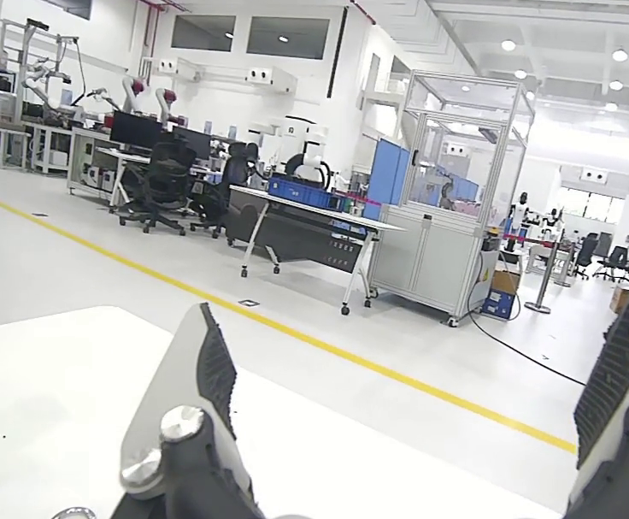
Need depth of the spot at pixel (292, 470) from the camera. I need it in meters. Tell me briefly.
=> Maybe 0.48 meters.
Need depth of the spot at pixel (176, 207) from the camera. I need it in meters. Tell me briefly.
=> Maybe 5.72 meters.
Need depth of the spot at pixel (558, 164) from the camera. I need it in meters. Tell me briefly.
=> Maybe 5.85 meters.
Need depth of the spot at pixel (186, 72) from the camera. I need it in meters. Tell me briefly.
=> Maybe 7.73 meters.
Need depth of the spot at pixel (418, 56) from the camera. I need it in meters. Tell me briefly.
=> Maybe 7.24 meters.
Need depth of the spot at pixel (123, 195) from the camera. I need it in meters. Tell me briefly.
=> Maybe 6.02 meters.
